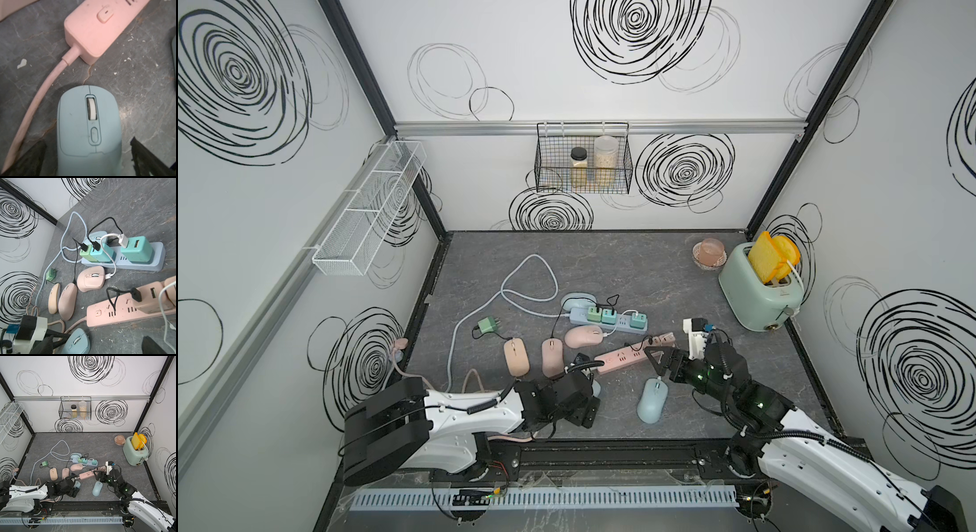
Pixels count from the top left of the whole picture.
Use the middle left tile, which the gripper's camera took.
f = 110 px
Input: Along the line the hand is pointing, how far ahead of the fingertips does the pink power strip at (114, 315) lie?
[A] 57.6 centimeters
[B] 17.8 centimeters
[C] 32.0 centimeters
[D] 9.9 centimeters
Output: [D] 9.9 centimeters
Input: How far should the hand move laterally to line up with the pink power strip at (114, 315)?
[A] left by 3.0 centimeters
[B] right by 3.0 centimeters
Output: [B] right by 3.0 centimeters
